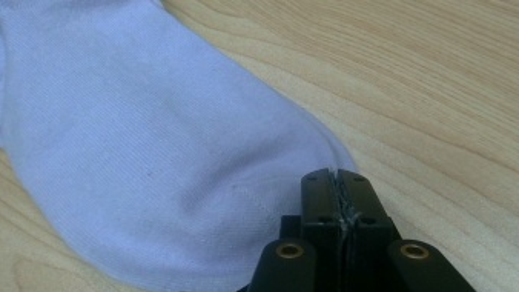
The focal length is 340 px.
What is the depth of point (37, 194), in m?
0.10
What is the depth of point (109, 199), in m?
0.09
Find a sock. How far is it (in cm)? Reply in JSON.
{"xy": [161, 151], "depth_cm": 9.3}
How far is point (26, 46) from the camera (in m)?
0.11
